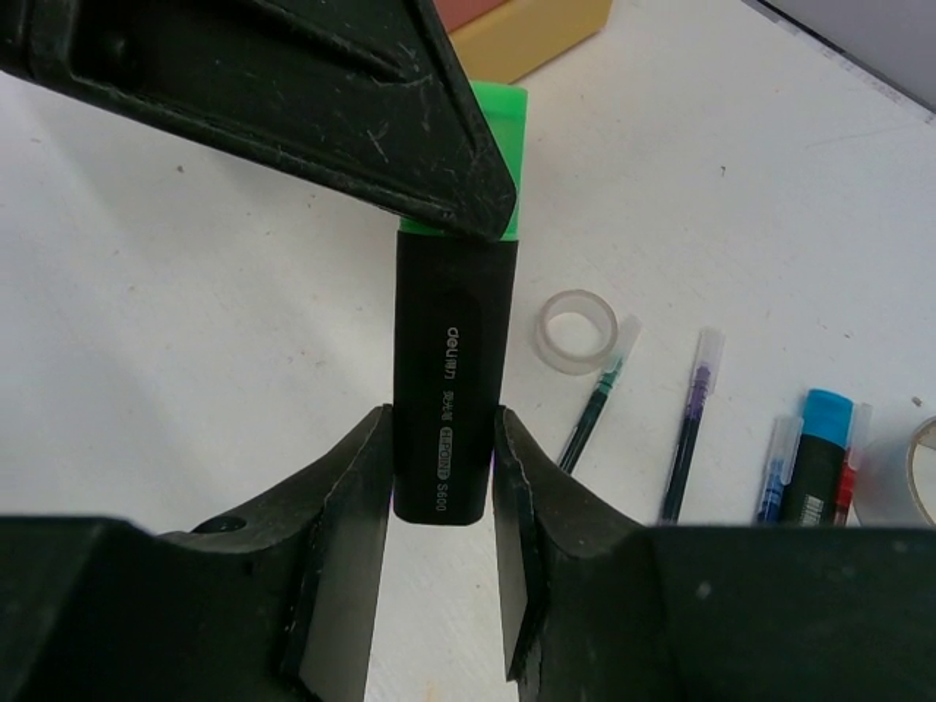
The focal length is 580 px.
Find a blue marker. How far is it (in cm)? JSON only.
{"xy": [787, 427], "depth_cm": 34.2}
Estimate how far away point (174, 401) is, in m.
0.350
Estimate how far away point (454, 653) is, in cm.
29.5
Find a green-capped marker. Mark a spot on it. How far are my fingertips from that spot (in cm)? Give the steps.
Where the fingertips would meet: pixel (443, 423), depth ≈ 14.9 cm
Green-capped marker: pixel (454, 281), depth ≈ 13.1 cm
Forward = object depth - fingertip depth = 13.1 - 14.9 = -1.8 cm
Right of the fingertips ≈ 0.3 cm
Down from the fingertips ≈ -3.4 cm
Distance = √(forward² + right² + down²) = √((-1.8)² + 0.3² + (-3.4)²) = 3.9 cm
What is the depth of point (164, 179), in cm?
42.1
